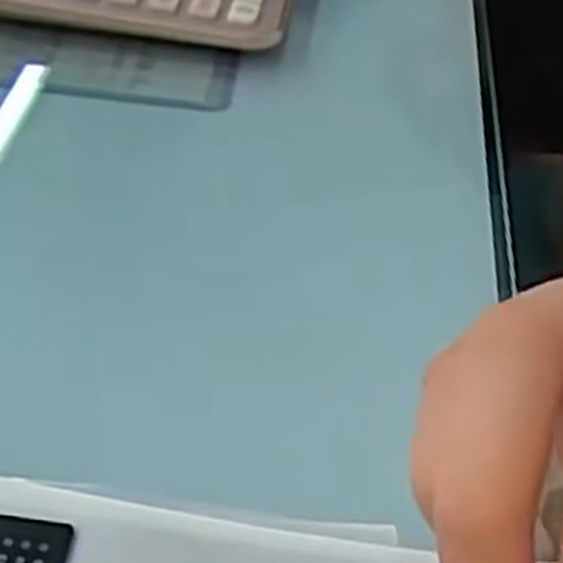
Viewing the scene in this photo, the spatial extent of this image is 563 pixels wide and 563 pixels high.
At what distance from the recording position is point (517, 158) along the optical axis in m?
1.02

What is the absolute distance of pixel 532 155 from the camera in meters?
1.02

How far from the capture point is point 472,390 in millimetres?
166

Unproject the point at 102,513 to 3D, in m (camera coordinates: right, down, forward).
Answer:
(-0.036, 0.047, 0.223)

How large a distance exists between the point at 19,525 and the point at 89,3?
0.26 meters

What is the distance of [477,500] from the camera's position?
161 millimetres

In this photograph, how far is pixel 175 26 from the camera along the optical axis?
16.64 inches

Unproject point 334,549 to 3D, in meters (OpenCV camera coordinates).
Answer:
(0.011, 0.053, 0.221)

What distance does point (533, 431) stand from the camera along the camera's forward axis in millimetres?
162

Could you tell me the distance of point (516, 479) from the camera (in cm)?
16.1

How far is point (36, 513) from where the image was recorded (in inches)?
8.67

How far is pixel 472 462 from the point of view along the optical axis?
0.16 m

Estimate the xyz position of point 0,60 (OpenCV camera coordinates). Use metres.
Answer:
(-0.109, -0.086, 0.433)
